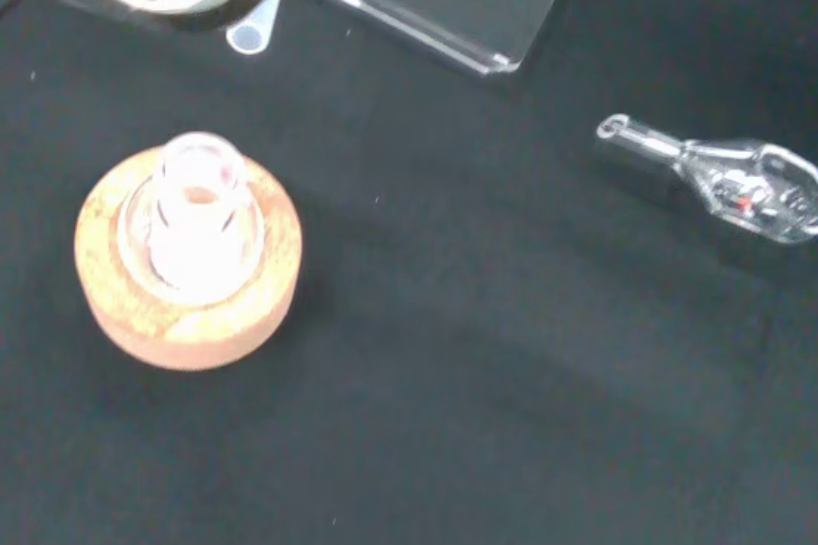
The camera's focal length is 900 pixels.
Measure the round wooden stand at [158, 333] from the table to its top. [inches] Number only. 1.2
